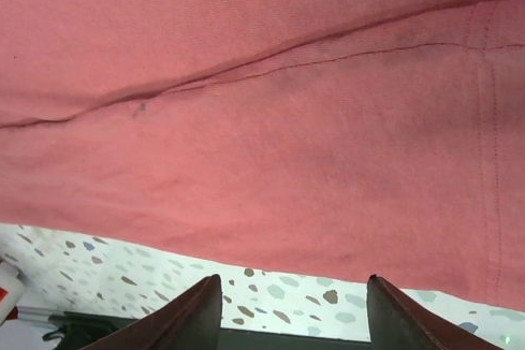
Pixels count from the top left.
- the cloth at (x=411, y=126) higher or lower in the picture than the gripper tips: higher
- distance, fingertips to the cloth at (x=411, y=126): 8.4 centimetres
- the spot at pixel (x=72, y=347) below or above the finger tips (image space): below
